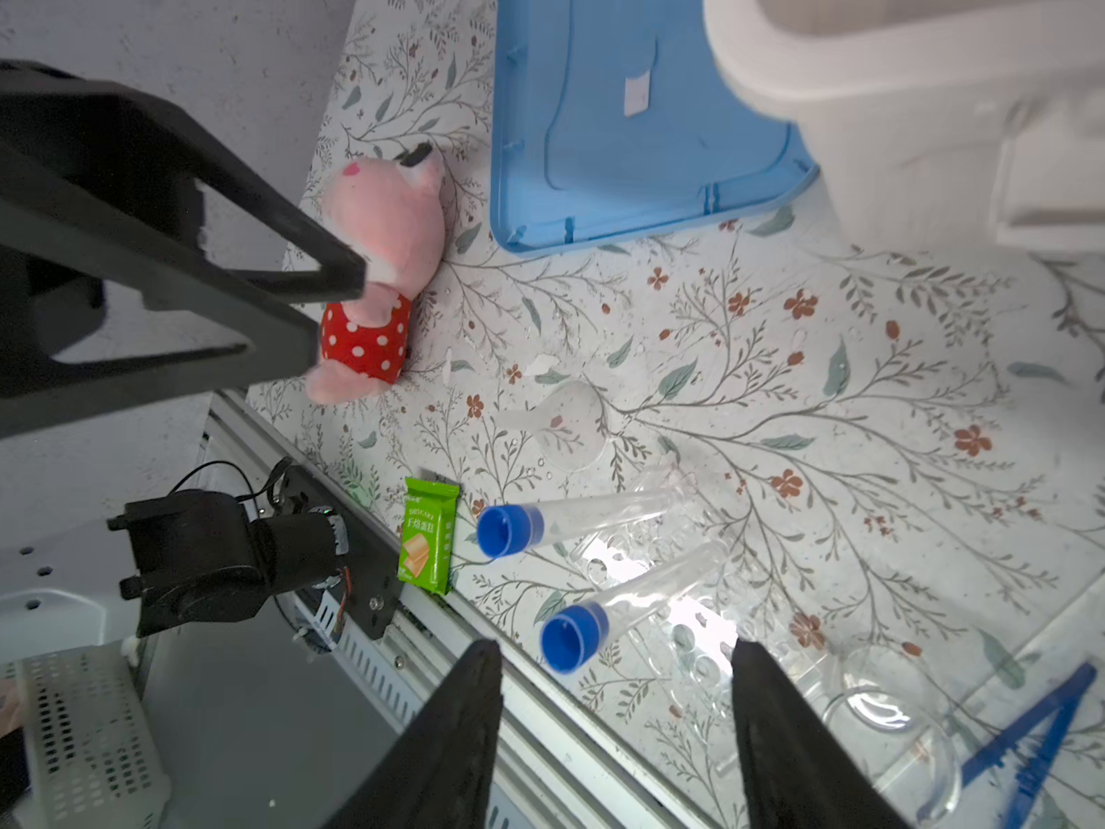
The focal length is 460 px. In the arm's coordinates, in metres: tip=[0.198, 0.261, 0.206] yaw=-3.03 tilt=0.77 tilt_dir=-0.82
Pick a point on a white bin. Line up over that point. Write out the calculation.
White bin: pixel (1065, 125)
Spot straight below the gripper: (785, 539)
Error right in the picture ≈ 0.092 m
Error up in the picture ≈ 0.108 m
Picture right, in the arm's axes = (cos(yaw), sin(yaw)) = (cos(-3.03), sin(-3.03)) = (-0.994, -0.111)
Picture up, in the arm's axes = (-sin(yaw), cos(yaw)) = (0.111, -0.994)
Move = error right × picture right + error up × picture up = 0.092 × (-0.994, -0.111) + 0.108 × (0.111, -0.994) = (-0.079, -0.118) m
Target = tip + move = (0.198, 0.261) + (-0.079, -0.118) = (0.119, 0.143) m
Length of the move = √((-0.079)² + (-0.118)²) = 0.142 m
Lined up already (within 0.02 m)? 0.142 ≥ 0.02, so no
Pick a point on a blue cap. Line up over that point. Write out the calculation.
Blue cap: pixel (577, 629)
Spot straight below the gripper: (785, 539)
Error right in the picture ≈ -0.029 m
Error up in the picture ≈ -0.005 m
Picture right, in the arm's axes = (cos(yaw), sin(yaw)) = (cos(-3.03), sin(-3.03)) = (-0.994, -0.111)
Picture up, in the arm's axes = (-sin(yaw), cos(yaw)) = (0.111, -0.994)
Move = error right × picture right + error up × picture up = -0.029 × (-0.994, -0.111) + (-0.005) × (0.111, -0.994) = (0.028, 0.008) m
Target = tip + move = (0.198, 0.261) + (0.028, 0.008) = (0.226, 0.269) m
Length of the move = √(0.028² + 0.008²) = 0.029 m
Lined up already (within 0.02 m)? 0.029 ≥ 0.02, so no
